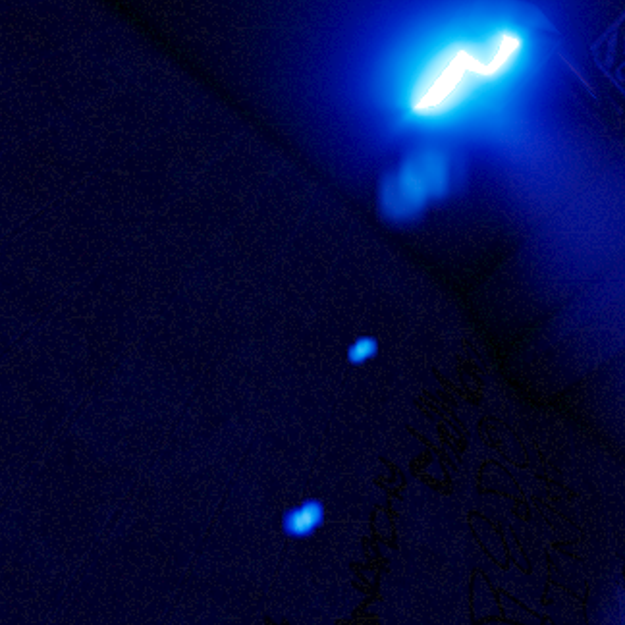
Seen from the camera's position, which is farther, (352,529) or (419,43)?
(419,43)

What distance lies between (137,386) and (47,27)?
2806 mm

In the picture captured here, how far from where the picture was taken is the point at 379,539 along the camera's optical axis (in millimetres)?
3194

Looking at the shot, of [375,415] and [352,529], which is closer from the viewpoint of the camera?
[352,529]

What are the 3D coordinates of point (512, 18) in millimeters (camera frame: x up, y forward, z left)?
(1070, 2525, -759)

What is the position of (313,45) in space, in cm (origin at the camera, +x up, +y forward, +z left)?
(193, 506, -3)

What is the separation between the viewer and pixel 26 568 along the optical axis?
7.01ft

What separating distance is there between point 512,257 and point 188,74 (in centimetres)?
301

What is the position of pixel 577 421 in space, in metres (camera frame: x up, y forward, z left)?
(-1.04, 5.58, -2.49)

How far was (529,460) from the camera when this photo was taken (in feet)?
15.2

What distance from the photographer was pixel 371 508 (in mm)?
3314

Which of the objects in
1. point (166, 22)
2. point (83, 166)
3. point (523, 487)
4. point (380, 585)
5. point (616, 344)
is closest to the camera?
point (380, 585)

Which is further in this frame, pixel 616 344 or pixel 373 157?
pixel 373 157

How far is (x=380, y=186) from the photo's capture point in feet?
17.9

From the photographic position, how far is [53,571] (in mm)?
2177

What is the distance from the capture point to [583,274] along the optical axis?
4.96 meters

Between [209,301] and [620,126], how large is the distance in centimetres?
248

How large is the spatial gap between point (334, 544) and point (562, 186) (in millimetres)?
3521

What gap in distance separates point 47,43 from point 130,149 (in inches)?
35.4

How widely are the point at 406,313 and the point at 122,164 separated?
229 cm

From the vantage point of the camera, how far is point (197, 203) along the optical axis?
424 centimetres

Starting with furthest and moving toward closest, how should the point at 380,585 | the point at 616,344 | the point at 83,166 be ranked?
1. the point at 616,344
2. the point at 83,166
3. the point at 380,585

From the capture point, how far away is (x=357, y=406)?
384 centimetres
